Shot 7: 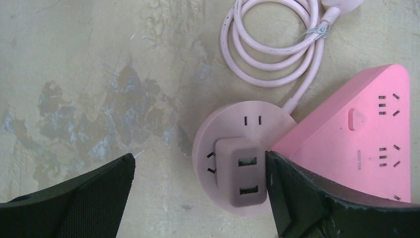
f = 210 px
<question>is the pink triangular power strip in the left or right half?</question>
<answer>right</answer>
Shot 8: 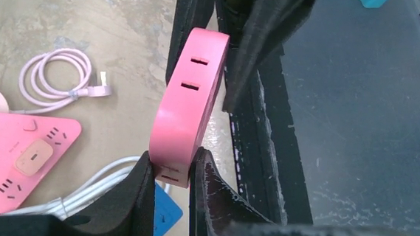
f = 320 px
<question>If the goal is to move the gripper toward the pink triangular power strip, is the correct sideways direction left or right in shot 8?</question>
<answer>left</answer>
